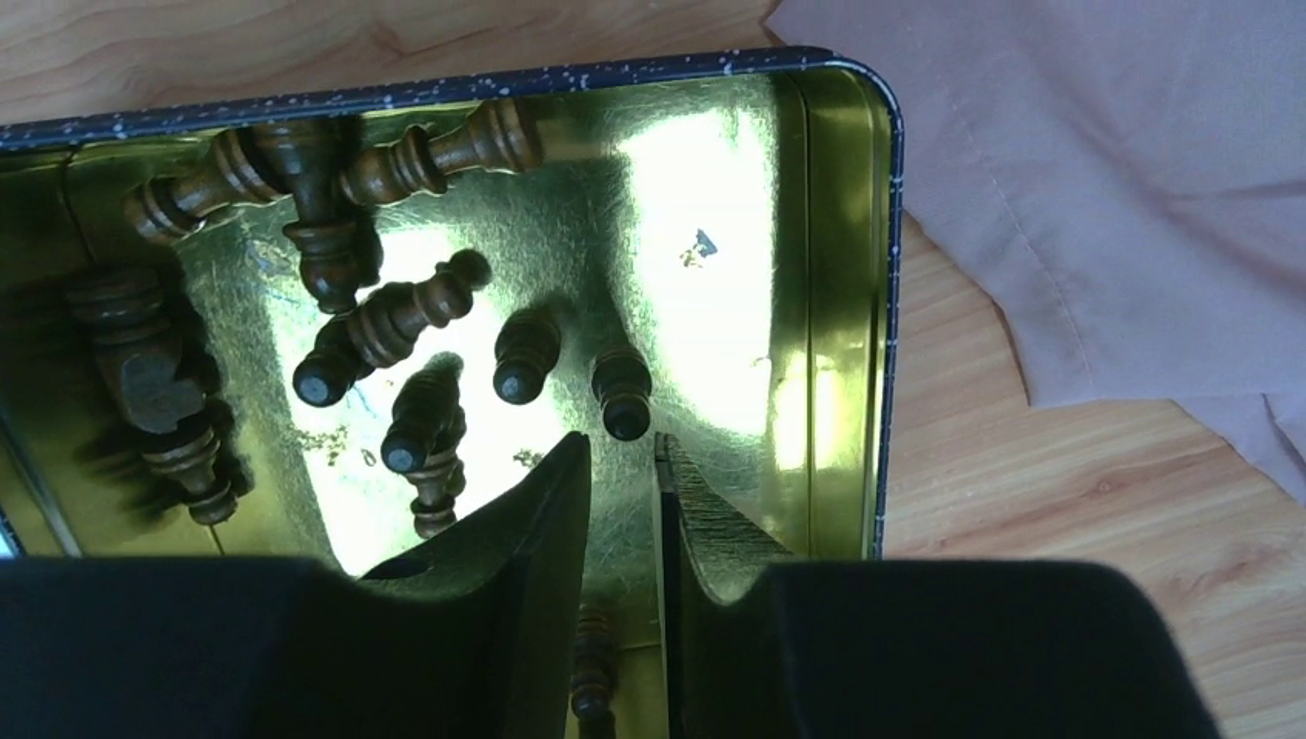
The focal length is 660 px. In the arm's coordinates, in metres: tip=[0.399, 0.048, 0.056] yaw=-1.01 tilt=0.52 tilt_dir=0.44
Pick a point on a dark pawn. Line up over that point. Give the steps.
Dark pawn: at (529, 345)
Where the gripper would land: (619, 442)
Offset right in the picture: about -0.021 m
Offset up in the picture: about 0.020 m
Picture right, in the arm's axes = (cos(yaw), sin(yaw)) = (cos(-1.01), sin(-1.01)) = (0.532, -0.847)
Picture up, in the arm's axes = (-sin(yaw), cos(yaw)) = (0.847, 0.532)
Move = offset right * picture right + offset up * picture up = -0.021 * (0.532, -0.847) + 0.020 * (0.847, 0.532) = (0.006, 0.028) m
Target = tip + move = (0.399, 0.048) + (0.006, 0.028) = (0.405, 0.076) m
Length of the move = sqrt(0.006^2 + 0.028^2) = 0.029 m
Lined up already (within 0.02 m)? 0.029 >= 0.02, so no
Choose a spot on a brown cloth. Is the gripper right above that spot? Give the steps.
Brown cloth: at (1103, 116)
Where the gripper would land: (619, 442)
Offset right in the picture: about 0.108 m
Offset up in the picture: about 0.072 m
Picture right, in the arm's axes = (cos(yaw), sin(yaw)) = (cos(-1.01), sin(-1.01)) = (0.532, -0.847)
Picture up, in the arm's axes = (-sin(yaw), cos(yaw)) = (0.847, 0.532)
Move = offset right * picture right + offset up * picture up = 0.108 * (0.532, -0.847) + 0.072 * (0.847, 0.532) = (0.118, -0.053) m
Target = tip + move = (0.399, 0.048) + (0.118, -0.053) = (0.517, -0.005) m
Length of the move = sqrt(0.118^2 + (-0.053)^2) = 0.129 m
Lined up (within 0.02 m)? 0.129 >= 0.02, so no
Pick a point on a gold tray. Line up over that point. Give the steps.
Gold tray: at (704, 208)
Where the gripper would land: (619, 442)
Offset right in the picture: about 0.022 m
Offset up in the picture: about 0.050 m
Picture right, in the arm's axes = (cos(yaw), sin(yaw)) = (cos(-1.01), sin(-1.01)) = (0.532, -0.847)
Picture up, in the arm's axes = (-sin(yaw), cos(yaw)) = (0.847, 0.532)
Move = offset right * picture right + offset up * picture up = 0.022 * (0.532, -0.847) + 0.050 * (0.847, 0.532) = (0.054, 0.008) m
Target = tip + move = (0.399, 0.048) + (0.054, 0.008) = (0.453, 0.056) m
Length of the move = sqrt(0.054^2 + 0.008^2) = 0.055 m
Lined up already (within 0.02 m)? 0.055 >= 0.02, so no
